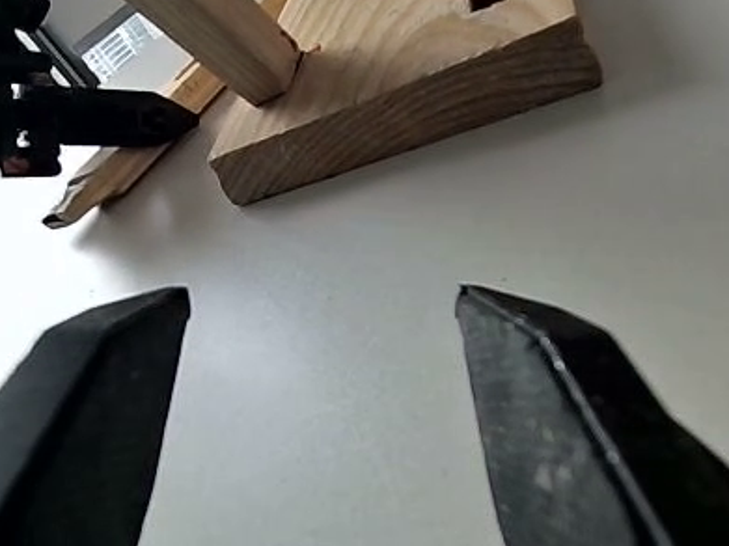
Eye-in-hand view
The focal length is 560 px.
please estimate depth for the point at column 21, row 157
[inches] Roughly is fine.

11 in.

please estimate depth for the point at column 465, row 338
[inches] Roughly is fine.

4 in.

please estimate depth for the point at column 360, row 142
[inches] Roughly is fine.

8 in.

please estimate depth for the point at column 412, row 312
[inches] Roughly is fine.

6 in.

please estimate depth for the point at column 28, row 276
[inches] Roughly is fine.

12 in.

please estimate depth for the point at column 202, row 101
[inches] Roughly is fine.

14 in.

